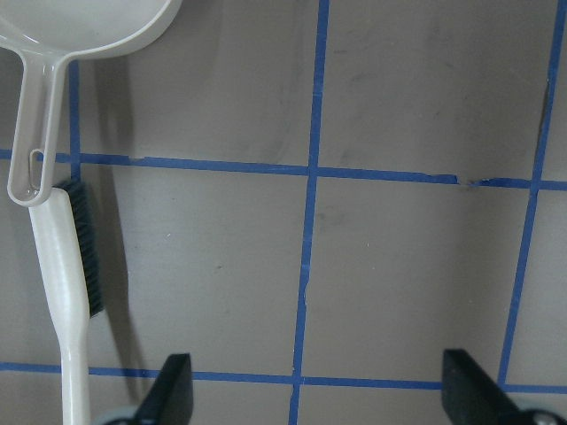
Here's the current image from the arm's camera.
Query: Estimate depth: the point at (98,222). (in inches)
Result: About 17.0 inches
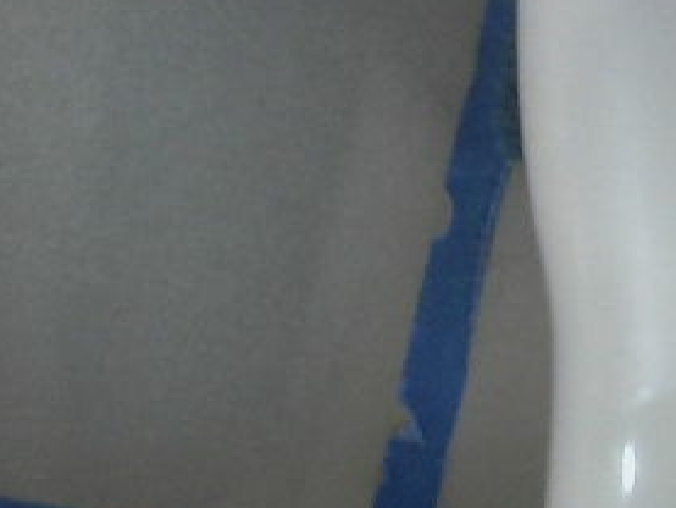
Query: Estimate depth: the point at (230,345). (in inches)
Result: About 6.8 inches
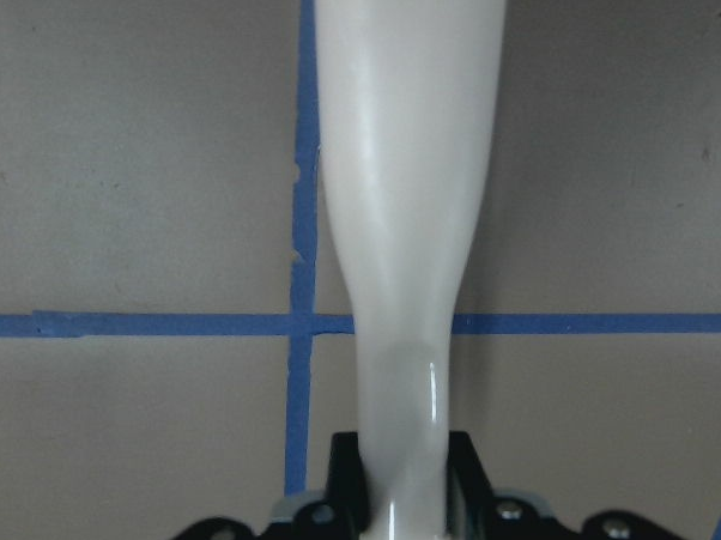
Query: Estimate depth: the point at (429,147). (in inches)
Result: About 4.6 inches
